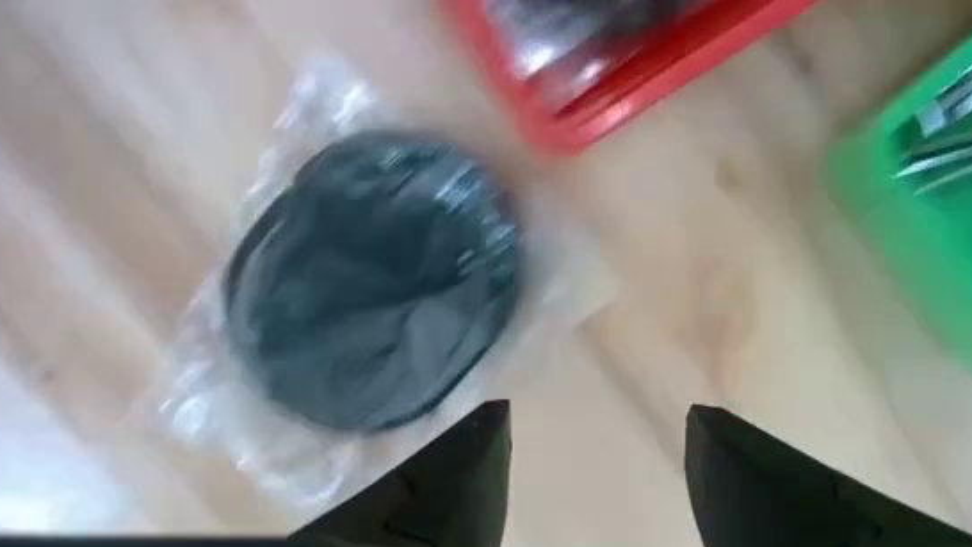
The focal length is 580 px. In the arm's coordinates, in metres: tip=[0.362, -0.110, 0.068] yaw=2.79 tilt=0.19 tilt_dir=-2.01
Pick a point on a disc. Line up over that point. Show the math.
Disc: at (372, 282)
Where the gripper would land: (575, 339)
Offset right in the image: about -0.061 m
Offset up in the image: about 0.019 m
Image right, in the arm's axes = (cos(yaw), sin(yaw)) = (cos(2.79), sin(2.79)) = (-0.939, 0.344)
Image up, in the arm's axes = (-sin(yaw), cos(yaw)) = (-0.344, -0.939)
Move = offset right * image right + offset up * image up = -0.061 * (-0.939, 0.344) + 0.019 * (-0.344, -0.939) = (0.051, -0.039) m
Target = tip + move = (0.362, -0.110) + (0.051, -0.039) = (0.413, -0.149) m
Distance to move = sqrt(0.051^2 + (-0.039)^2) = 0.064 m
Already lined up (within 0.02 m)? 0.064 >= 0.02, so no
